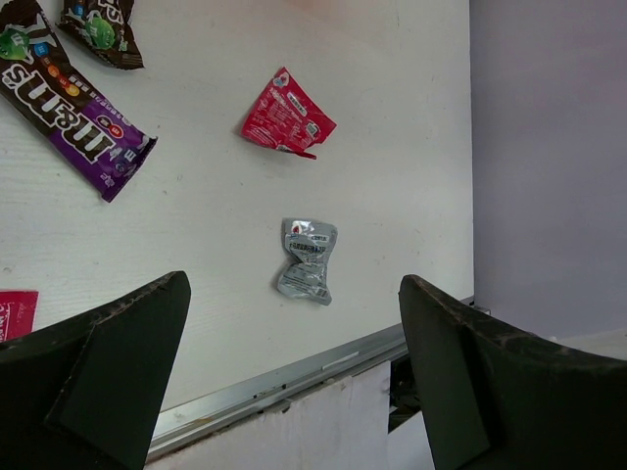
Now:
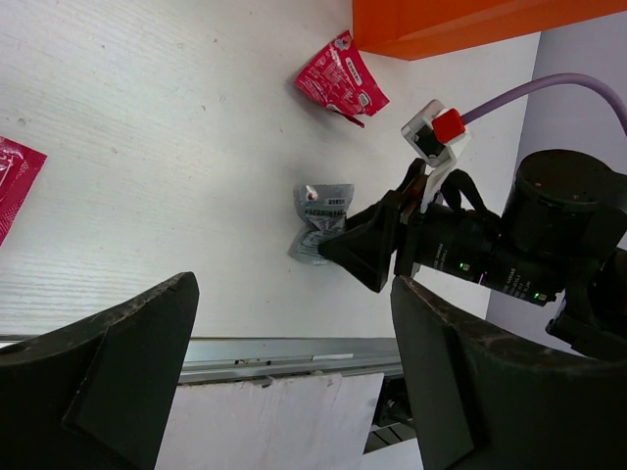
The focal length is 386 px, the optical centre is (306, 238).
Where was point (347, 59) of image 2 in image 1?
[288, 94]
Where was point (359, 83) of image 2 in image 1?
[304, 114]
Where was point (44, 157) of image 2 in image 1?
[36, 293]
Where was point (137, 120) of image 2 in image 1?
[108, 228]
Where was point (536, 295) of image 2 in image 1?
moved
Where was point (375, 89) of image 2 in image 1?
[321, 116]
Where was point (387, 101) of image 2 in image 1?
[334, 124]
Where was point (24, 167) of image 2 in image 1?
[22, 309]
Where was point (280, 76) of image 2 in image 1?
[228, 134]
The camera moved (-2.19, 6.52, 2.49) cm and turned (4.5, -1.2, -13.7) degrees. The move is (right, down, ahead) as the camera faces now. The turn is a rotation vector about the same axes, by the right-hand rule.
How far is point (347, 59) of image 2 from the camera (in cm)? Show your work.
Match in image 1: (288, 94)
Lens distortion: small
With the camera's turn undone = (288, 94) rotated by (-4.5, 1.2, 13.7) degrees = (327, 128)
Disparity in y = 128 - 59 = 69 px
Pixels from centre = 128 - 238 = -110 px
Depth = (focal length * move down - pixels from centre * move ahead) / disparity = (386 * 6.52 - (-110) * 2.49) / 69 = (2516.72 - (-273.9)) / 69 = 2790.62 / 69 = 40.4 cm
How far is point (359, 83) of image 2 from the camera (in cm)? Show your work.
Match in image 1: (304, 114)
Lens distortion: small
With the camera's turn undone = (304, 114) rotated by (-4.5, 1.2, 13.7) degrees = (337, 150)
Disparity in y = 150 - 83 = 67 px
Pixels from centre = 150 - 238 = -88 px
Depth = (focal length * move down - pixels from centre * move ahead) / disparity = (386 * 6.52 - (-88) * 2.49) / 67 = (2516.72 - (-219.12)) / 67 = 2735.84 / 67 = 40.8 cm
